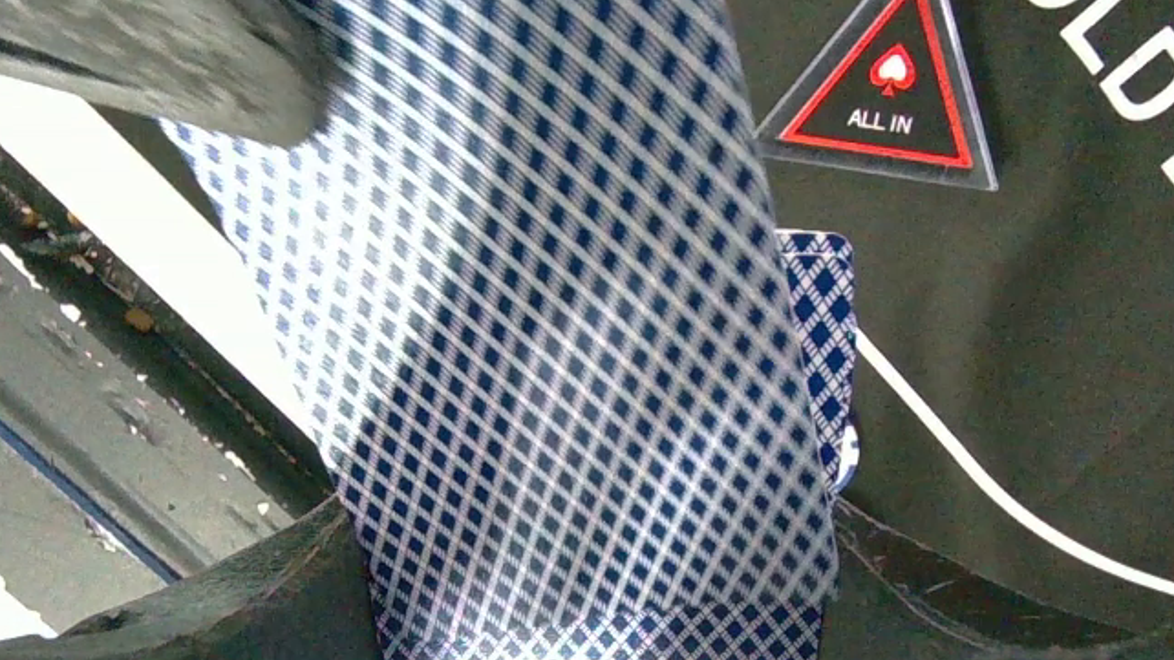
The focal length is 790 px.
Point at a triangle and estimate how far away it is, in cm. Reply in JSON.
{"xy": [876, 110], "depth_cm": 21.8}
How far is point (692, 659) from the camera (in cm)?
10.6
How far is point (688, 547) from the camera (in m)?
0.100
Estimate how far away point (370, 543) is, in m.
0.110
